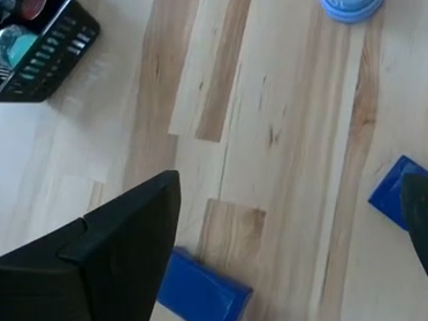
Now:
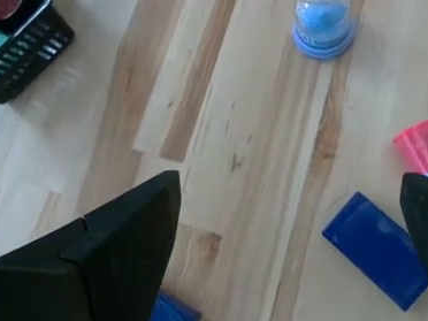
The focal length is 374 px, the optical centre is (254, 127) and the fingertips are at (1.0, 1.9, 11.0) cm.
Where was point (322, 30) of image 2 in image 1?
out of view
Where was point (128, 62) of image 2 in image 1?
[154, 50]
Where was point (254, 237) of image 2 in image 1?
[299, 210]
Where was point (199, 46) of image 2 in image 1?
[224, 24]
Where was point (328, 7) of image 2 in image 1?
out of view
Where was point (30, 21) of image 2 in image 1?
[56, 18]
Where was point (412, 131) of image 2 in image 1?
out of view
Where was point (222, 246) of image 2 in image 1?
[267, 221]
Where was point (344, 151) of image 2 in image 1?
[384, 115]
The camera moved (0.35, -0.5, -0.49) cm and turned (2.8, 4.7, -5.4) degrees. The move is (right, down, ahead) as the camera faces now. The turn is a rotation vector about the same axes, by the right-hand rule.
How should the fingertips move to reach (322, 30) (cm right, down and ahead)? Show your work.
In image 1: out of view, so can't triangulate
Estimated depth ≈ 24.8 cm
Right of the camera = (x − centre x) × depth / focal length = (322 − 254) × 24.8 / 374 = 4.5 cm
Down from the camera = (y − centre y) × depth / focal length = (30 − 127) × 24.8 / 374 = -6.4 cm
Offset = (right, down, depth) − fingertips = (4.5, -6.4, 24.8) − (1.0, 1.9, 11.0) = (3.5, -8.3, 13.8) cm
Between the fingers? no
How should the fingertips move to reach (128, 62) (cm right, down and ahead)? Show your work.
In image 1: (154, 50)
Lens distortion: small
Corrected for the turn = (154, 50) rotated by (-2.8, -4.7, 5.4) degrees = (129, 57)
Shift in y = 57 − 62 = -5 px, too small to triangulate
Estimated depth ≈ 30.5 cm
Right of the camera = (x − centre x) × depth / focal length = (128 − 254) × 30.5 / 374 = -10.3 cm
Down from the camera = (y − centre y) × depth / focal length = (62 − 127) × 30.5 / 374 = -5.3 cm
Offset = (right, down, depth) − fingertips = (-10.3, -5.3, 30.5) − (1.0, 1.9, 11.0) = (-11.3, -7.2, 19.5) cm
Between the fingers? no
